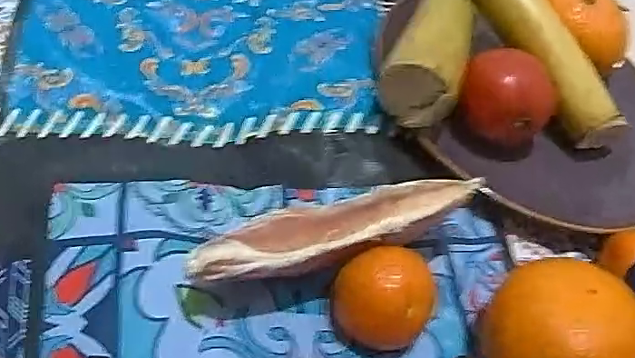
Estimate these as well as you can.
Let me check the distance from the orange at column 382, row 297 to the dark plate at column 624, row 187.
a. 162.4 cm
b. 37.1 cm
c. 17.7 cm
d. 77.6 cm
c. 17.7 cm

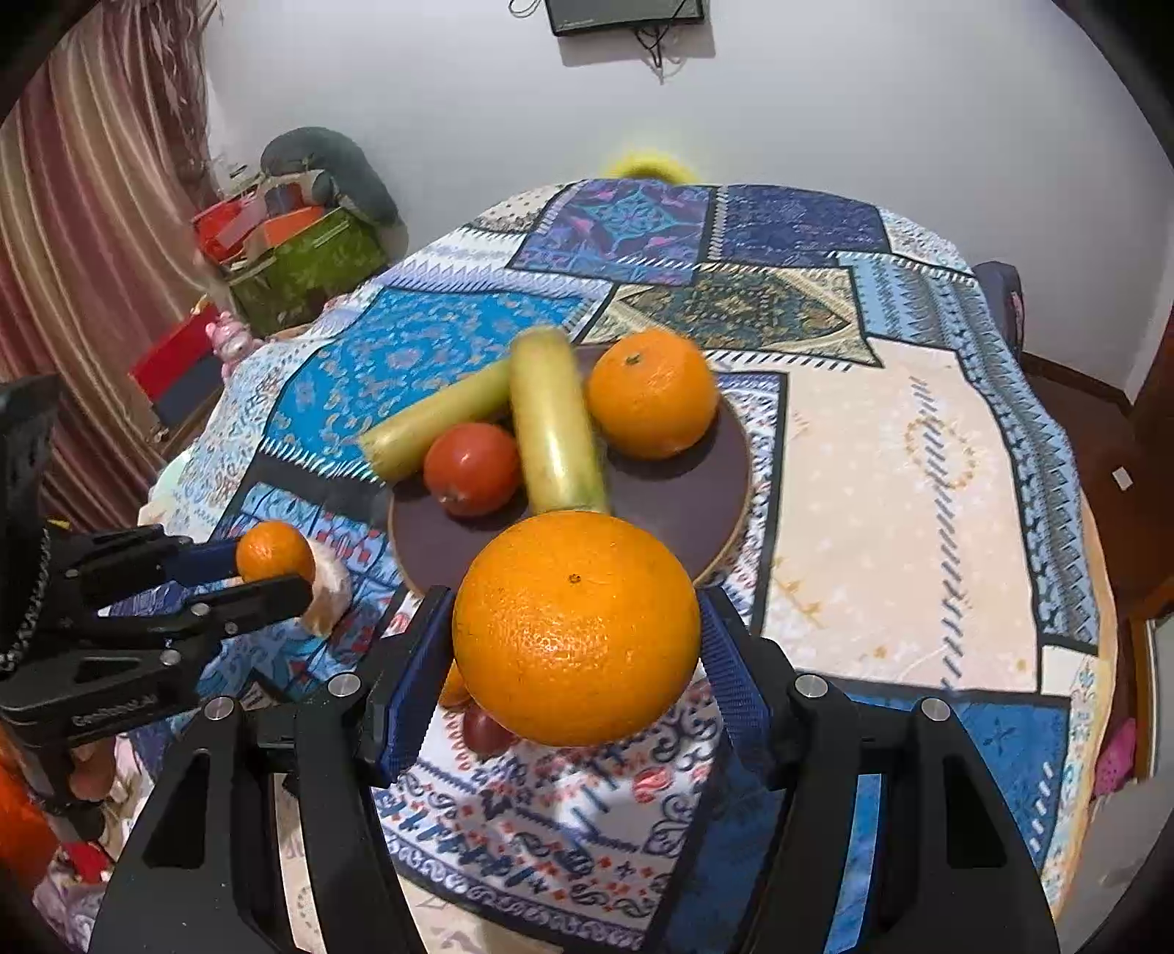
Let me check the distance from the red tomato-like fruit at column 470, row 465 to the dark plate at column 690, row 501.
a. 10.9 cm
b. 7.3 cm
a. 10.9 cm

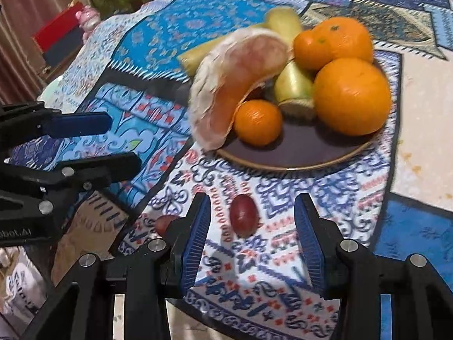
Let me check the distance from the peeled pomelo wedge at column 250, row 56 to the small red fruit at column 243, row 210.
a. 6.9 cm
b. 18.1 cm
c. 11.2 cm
c. 11.2 cm

